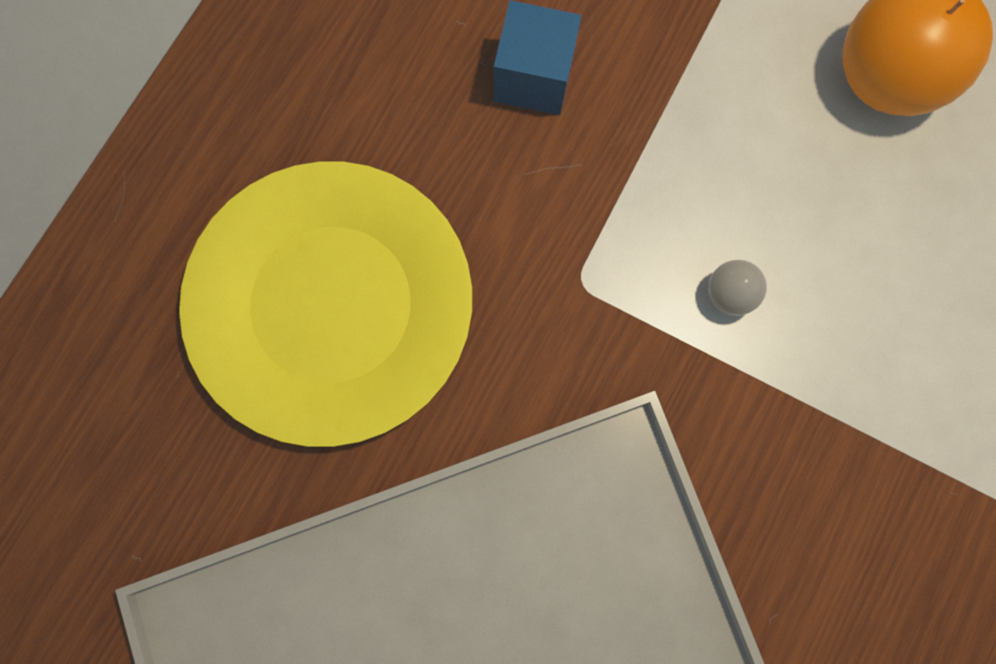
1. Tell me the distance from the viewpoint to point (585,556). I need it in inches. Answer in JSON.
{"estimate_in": 16.3}
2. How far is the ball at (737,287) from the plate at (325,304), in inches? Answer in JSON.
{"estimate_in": 9.0}
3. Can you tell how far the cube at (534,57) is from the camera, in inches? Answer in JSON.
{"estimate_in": 16.7}
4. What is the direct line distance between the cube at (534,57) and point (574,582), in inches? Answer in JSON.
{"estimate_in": 11.3}
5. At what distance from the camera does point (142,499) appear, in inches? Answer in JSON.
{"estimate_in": 16.6}
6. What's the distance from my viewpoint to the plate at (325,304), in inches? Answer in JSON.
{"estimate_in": 17.2}
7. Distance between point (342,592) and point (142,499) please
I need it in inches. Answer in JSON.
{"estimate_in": 4.8}
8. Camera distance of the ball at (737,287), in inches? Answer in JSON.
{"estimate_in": 16.3}
